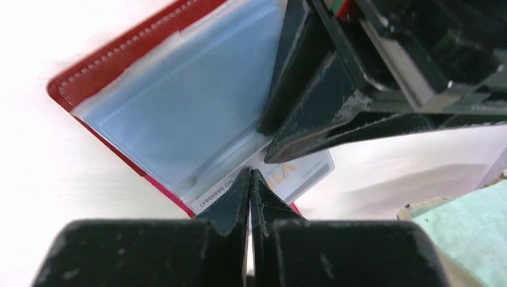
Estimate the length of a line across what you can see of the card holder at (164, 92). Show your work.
Real size ≈ 8.3 cm
Edge pixels: (140, 24), (260, 147)
Size in the image = √((260 - 140)² + (147 - 24)²) = 172 px
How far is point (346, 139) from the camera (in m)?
0.12
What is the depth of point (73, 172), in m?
0.12
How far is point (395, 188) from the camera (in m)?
0.30
